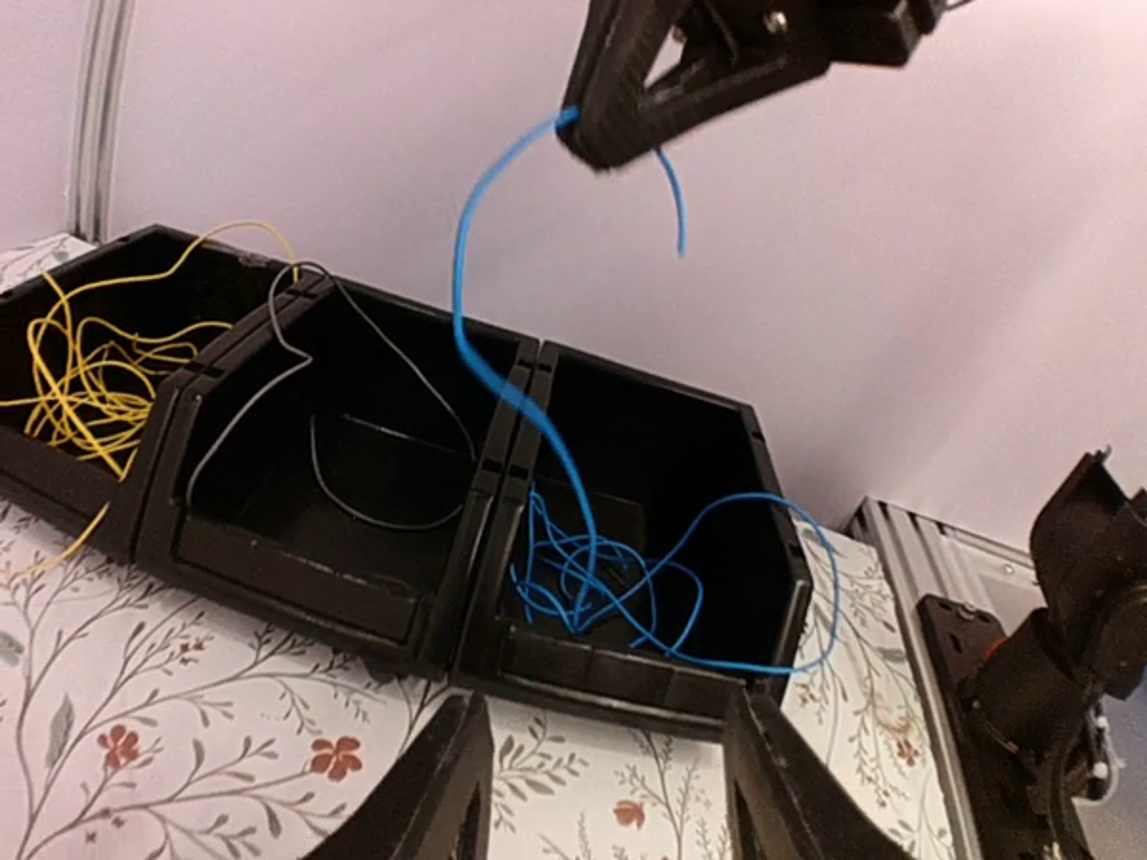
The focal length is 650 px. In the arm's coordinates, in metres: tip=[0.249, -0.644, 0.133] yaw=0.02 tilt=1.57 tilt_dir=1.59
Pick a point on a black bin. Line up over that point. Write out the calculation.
Black bin: at (260, 543)
Going straight down, the gripper lands: below the image
Offset right in the image: about -0.098 m
Offset up in the image: about 0.095 m
Image right, in the arm's axes = (cos(yaw), sin(yaw)) = (cos(0.02), sin(0.02)) = (1.000, 0.020)
Image up, in the arm's axes = (-sin(yaw), cos(yaw)) = (-0.020, 1.000)
Move = offset right * image right + offset up * image up = -0.098 * (1.000, 0.020) + 0.095 * (-0.020, 1.000) = (-0.100, 0.093) m
Target = tip + move = (0.249, -0.644) + (-0.100, 0.093) = (0.149, -0.551) m
Distance to move = sqrt((-0.100)^2 + 0.093^2) = 0.137 m
Lined up already (within 0.02 m)? 0.137 >= 0.02, so no
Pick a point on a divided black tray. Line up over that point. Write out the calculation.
Divided black tray: at (222, 281)
Going straight down, the gripper lands: below the image
Offset right in the image: about -0.202 m
Offset up in the image: about 0.244 m
Image right, in the arm's axes = (cos(yaw), sin(yaw)) = (cos(0.02), sin(0.02)) = (1.000, 0.020)
Image up, in the arm's axes = (-sin(yaw), cos(yaw)) = (-0.020, 1.000)
Move = offset right * image right + offset up * image up = -0.202 * (1.000, 0.020) + 0.244 * (-0.020, 1.000) = (-0.207, 0.240) m
Target = tip + move = (0.249, -0.644) + (-0.207, 0.240) = (0.042, -0.404) m
Distance to move = sqrt((-0.207)^2 + 0.240^2) = 0.317 m
Lined up already (within 0.02 m)? 0.317 >= 0.02, so no
